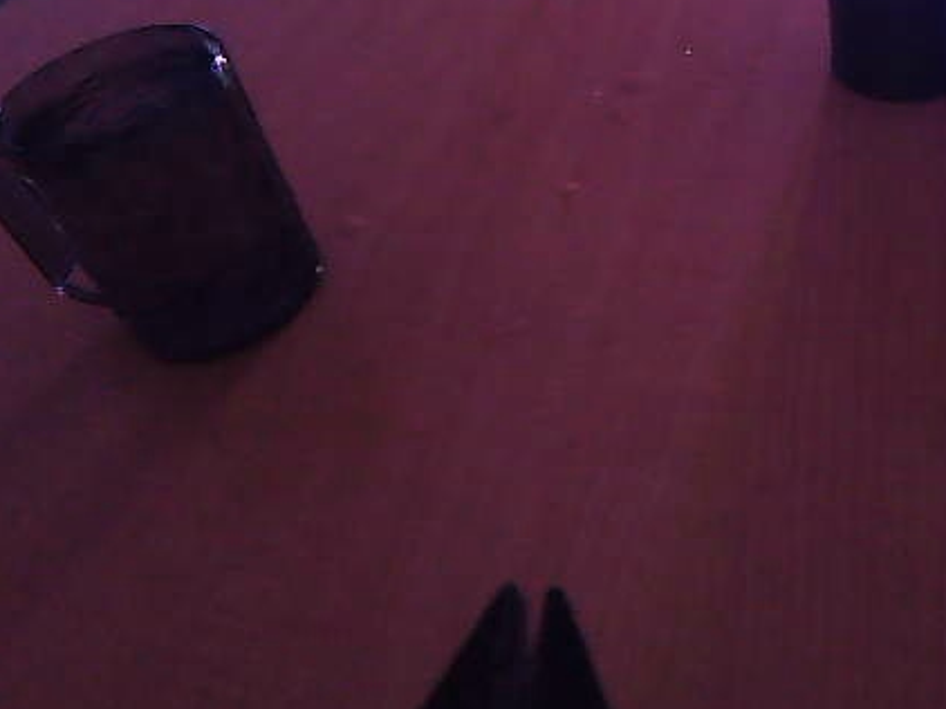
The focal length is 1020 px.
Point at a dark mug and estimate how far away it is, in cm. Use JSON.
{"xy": [158, 194], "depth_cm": 33.9}
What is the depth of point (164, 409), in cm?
36.8
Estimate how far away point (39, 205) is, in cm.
35.0
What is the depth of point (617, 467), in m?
0.308
